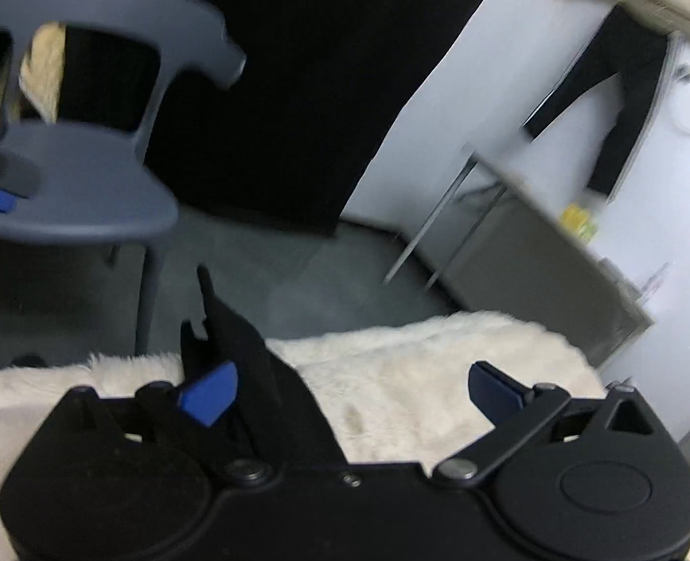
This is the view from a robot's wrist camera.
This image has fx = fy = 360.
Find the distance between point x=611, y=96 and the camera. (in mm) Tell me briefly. The depth is 1149 millimetres.
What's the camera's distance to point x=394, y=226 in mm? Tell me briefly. Approximately 2075 millimetres.
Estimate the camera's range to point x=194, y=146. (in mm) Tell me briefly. Its depth is about 1165 millimetres.
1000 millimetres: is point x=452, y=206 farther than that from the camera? Yes
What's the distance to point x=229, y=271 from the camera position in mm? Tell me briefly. Close to 1180 millimetres.
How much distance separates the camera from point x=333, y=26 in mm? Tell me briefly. Maybe 1046 millimetres.
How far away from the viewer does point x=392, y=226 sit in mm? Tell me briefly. About 2065 millimetres.
